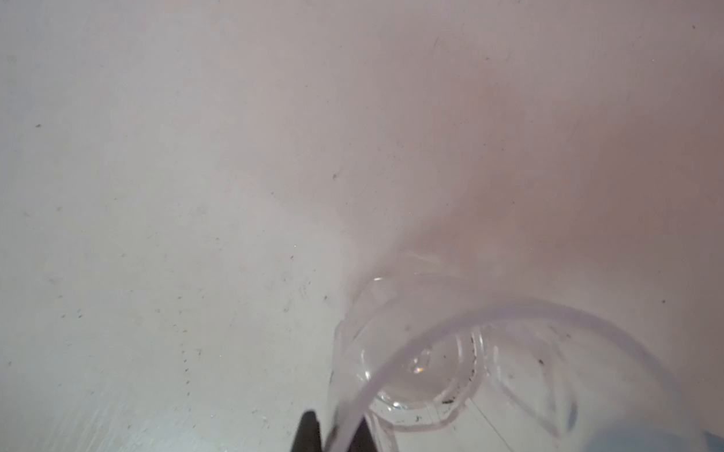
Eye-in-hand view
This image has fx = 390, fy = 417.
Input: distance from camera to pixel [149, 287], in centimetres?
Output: about 17.9 centimetres
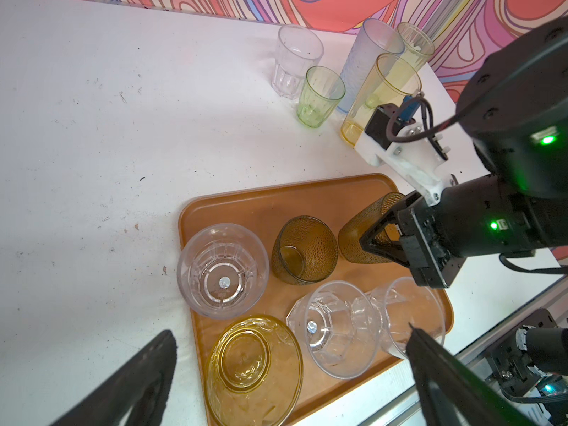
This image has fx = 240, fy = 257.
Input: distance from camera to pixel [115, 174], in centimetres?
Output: about 32.4 centimetres
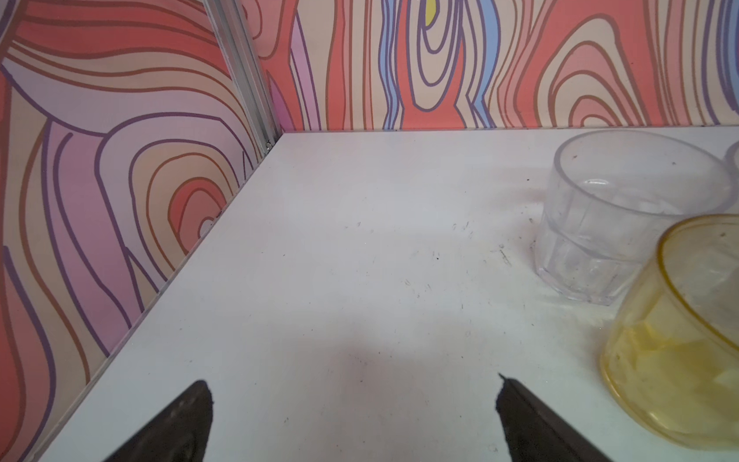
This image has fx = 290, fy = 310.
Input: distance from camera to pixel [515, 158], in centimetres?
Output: about 35.5 centimetres
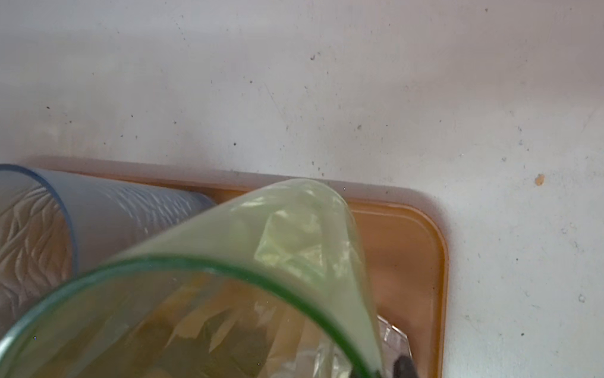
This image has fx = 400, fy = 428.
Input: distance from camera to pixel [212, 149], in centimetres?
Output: about 33.2 centimetres
